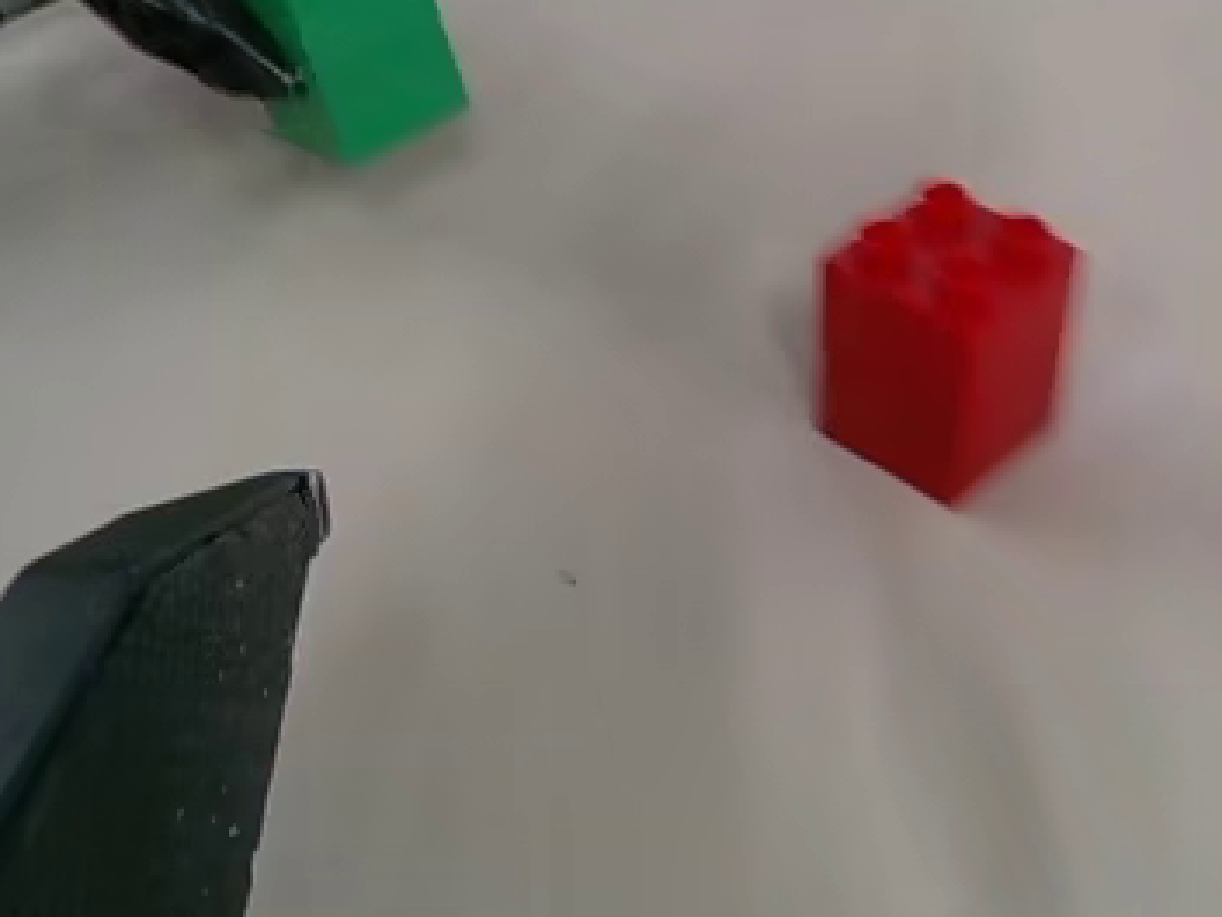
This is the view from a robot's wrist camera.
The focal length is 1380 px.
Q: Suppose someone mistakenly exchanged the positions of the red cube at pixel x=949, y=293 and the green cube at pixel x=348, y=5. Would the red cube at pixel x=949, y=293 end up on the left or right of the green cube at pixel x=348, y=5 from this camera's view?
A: Left.
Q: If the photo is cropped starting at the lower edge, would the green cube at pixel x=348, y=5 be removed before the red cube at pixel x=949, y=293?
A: No.
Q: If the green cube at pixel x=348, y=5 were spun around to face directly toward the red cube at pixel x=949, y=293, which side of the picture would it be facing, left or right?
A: Right.
